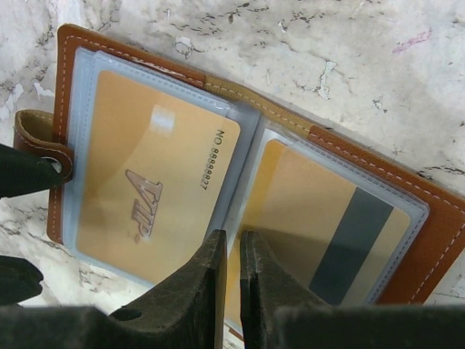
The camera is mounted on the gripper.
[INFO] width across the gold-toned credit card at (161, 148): 5 centimeters
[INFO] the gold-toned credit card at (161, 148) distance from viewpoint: 15 centimeters
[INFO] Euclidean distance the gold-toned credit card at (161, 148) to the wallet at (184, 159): 1 centimeter
